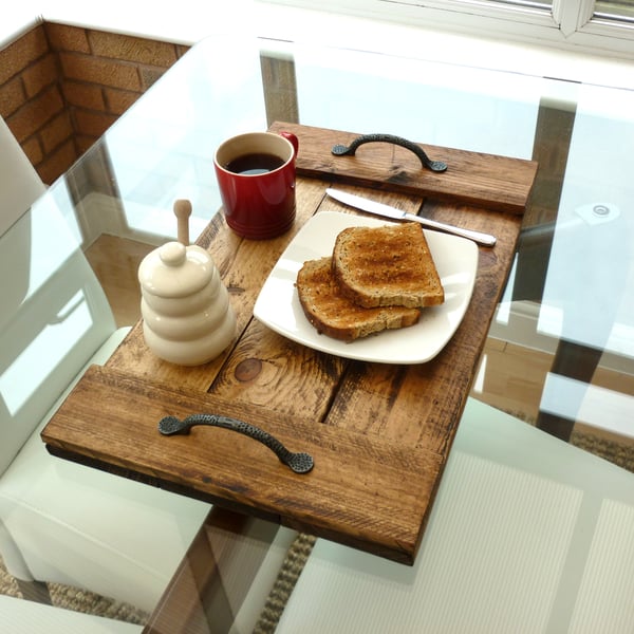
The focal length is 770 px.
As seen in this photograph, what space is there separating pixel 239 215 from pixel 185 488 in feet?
1.30

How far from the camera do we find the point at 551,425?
108 cm

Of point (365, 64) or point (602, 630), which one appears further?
point (365, 64)

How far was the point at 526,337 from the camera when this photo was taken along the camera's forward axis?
1.10 m

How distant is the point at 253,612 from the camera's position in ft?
2.81

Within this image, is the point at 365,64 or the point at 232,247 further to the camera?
the point at 365,64

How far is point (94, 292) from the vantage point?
1.15 metres

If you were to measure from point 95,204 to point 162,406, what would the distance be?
51cm

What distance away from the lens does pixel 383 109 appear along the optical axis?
4.62ft

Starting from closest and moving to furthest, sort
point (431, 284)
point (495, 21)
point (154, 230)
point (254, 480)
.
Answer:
point (254, 480)
point (431, 284)
point (154, 230)
point (495, 21)

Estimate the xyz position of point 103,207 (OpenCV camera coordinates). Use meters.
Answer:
(-0.35, -0.18, 1.24)

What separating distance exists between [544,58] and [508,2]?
0.18 meters

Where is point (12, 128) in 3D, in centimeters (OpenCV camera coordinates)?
(-82, -50, 206)

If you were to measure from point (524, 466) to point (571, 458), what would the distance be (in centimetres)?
6

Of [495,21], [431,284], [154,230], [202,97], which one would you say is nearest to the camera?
[431,284]

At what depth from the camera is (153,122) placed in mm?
1418

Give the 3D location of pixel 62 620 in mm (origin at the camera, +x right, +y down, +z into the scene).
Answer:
(-296, 354, 896)

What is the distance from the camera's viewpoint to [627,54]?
1.76 m

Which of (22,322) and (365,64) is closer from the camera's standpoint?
(22,322)

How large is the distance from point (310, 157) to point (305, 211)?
123mm

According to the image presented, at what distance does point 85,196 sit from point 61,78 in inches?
43.4

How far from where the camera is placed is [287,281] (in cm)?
98

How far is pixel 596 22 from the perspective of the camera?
1.76m
